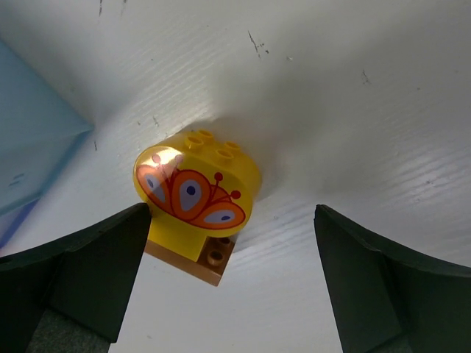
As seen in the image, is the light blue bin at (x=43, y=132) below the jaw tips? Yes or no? no
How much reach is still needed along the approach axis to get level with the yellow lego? 0.6 centimetres
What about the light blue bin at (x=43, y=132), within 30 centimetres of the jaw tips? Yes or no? yes
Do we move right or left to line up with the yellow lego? left
